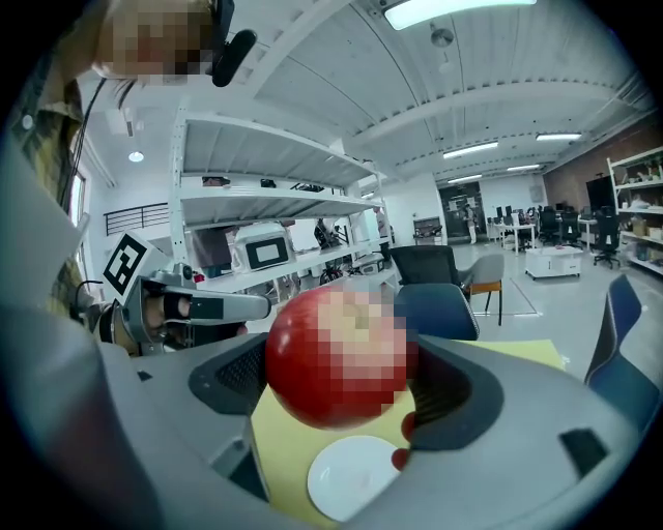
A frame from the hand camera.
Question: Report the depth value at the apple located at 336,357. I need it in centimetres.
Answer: 5.8 centimetres

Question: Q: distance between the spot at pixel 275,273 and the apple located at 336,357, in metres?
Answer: 0.760 metres

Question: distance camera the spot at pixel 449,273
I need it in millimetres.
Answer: 894 millimetres

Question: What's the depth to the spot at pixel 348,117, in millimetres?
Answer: 1899 millimetres

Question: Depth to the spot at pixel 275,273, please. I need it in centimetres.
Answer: 75.4 centimetres

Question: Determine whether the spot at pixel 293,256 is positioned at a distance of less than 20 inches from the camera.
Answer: no

